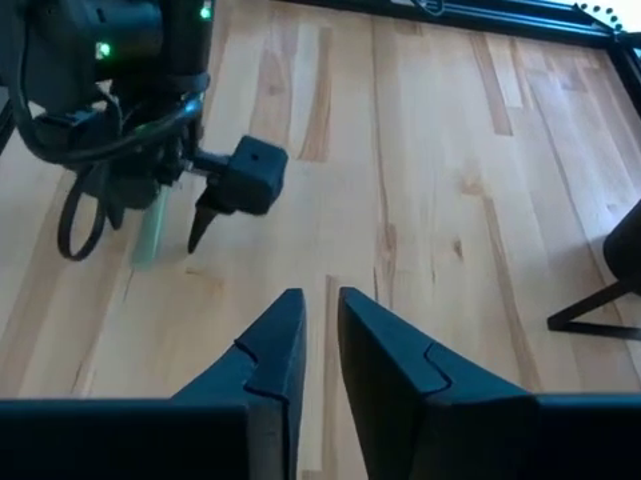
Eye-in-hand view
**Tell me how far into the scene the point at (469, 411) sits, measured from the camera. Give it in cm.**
The depth is 4.6 cm.

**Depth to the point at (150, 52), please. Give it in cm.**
Depth: 23.1 cm.

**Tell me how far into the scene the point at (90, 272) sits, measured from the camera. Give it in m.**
Somewhere near 0.349 m.

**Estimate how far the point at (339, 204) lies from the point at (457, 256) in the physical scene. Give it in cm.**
Best guess: 12.2 cm.

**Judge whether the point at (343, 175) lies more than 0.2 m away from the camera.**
Yes

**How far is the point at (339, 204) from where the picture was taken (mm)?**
Estimated at 430 mm.

